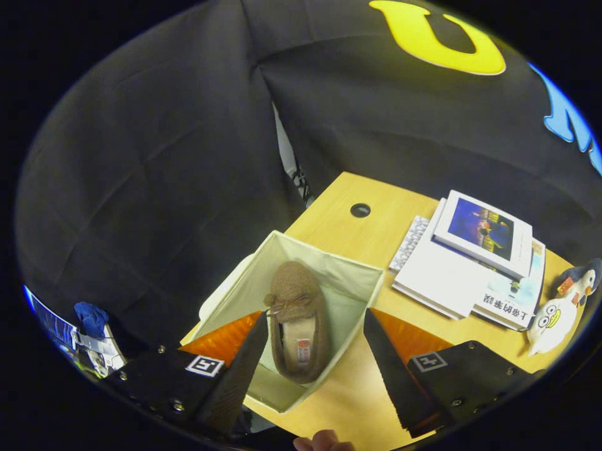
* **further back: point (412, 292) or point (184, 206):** point (184, 206)
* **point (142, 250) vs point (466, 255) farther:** point (142, 250)
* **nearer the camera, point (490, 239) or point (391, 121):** point (490, 239)
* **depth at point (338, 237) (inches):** 20.0
